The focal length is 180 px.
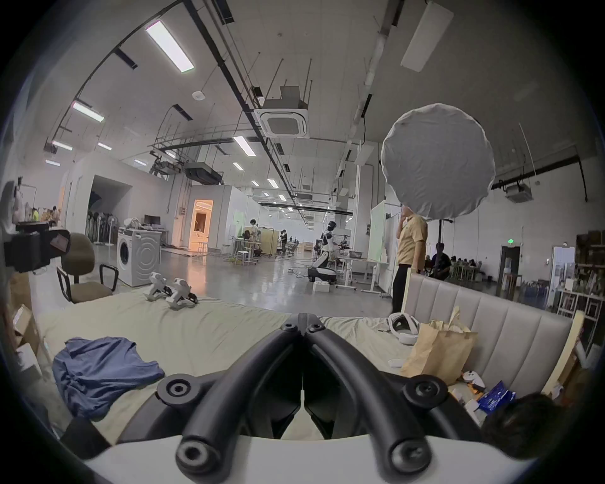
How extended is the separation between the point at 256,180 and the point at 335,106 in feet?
15.345

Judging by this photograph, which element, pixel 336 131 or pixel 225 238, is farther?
pixel 225 238

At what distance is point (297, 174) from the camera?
8126 millimetres

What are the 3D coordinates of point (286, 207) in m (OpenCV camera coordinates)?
(-0.691, -1.514, 7.642)

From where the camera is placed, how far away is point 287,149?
290.89 inches

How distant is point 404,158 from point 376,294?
3.324 metres

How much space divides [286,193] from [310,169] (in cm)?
168.3

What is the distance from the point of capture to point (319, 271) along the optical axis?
431.5cm

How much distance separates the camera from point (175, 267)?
3.639 metres

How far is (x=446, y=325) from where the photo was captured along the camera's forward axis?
531 millimetres

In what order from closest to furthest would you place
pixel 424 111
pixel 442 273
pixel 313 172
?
pixel 424 111
pixel 442 273
pixel 313 172

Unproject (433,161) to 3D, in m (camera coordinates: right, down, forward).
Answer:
(0.856, -0.531, 0.894)

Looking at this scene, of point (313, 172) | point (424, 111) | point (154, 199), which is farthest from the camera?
point (313, 172)

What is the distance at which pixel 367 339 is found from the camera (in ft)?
2.783

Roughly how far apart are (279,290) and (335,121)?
18.599ft

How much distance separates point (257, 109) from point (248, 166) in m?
5.231

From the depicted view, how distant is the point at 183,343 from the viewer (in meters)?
0.573

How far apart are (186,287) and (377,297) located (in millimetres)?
3534

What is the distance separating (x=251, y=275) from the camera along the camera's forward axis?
443.5cm

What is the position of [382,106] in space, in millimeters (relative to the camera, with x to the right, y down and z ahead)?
(2329, -3998, 3919)

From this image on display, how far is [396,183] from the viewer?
3.781 feet

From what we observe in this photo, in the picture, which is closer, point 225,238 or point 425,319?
point 425,319

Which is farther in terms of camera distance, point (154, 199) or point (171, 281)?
point (154, 199)
